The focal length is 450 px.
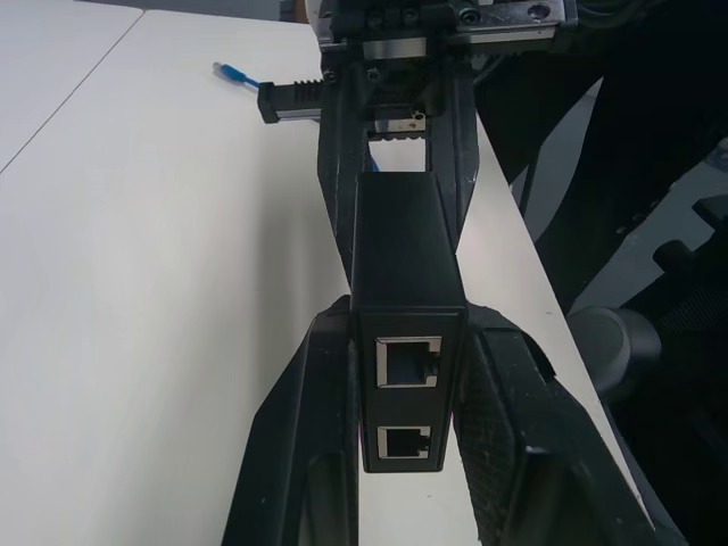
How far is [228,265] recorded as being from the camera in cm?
28.3

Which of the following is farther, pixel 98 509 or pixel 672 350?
pixel 672 350

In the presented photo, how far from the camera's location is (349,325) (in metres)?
0.079

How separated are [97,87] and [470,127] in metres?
0.427

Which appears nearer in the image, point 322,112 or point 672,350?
point 322,112

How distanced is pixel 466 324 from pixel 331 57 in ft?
0.335

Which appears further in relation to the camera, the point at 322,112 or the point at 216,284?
the point at 216,284

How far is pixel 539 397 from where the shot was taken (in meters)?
0.063

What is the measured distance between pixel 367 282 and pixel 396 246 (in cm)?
1.2

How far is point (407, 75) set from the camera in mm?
139

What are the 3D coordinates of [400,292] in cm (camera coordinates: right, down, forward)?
(0.7, 0.4, 8.0)

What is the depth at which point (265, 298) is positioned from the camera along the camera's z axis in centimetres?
26.9

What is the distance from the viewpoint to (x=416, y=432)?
0.091 metres

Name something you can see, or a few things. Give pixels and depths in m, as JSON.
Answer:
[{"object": "small black box", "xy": [404, 274], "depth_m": 0.085}]

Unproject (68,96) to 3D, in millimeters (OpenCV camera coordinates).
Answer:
(-270, -161, 405)

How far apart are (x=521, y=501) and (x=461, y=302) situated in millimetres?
32

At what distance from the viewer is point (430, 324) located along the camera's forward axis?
7.7 centimetres

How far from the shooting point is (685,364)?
0.366 metres
